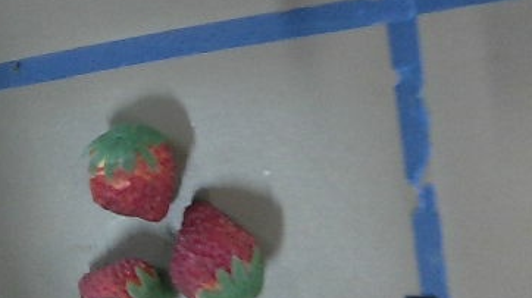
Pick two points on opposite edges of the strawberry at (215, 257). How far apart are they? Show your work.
Actual size: about 3.0 cm
Opposite edges: (182, 294), (242, 229)
Size in the image = sqrt((242 - 182)^2 + (294 - 229)^2) = 88 px
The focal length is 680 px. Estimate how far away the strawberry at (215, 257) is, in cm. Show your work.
Distance from the camera = focal length * actual size / size in the image = 680 * 3.0 / 88 = 23.2 cm
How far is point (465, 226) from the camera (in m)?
0.236
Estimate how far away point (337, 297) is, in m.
0.251
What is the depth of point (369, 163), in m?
0.237
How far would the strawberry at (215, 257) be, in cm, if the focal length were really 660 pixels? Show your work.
Distance from the camera = focal length * actual size / size in the image = 660 * 3.0 / 88 = 22.5 cm
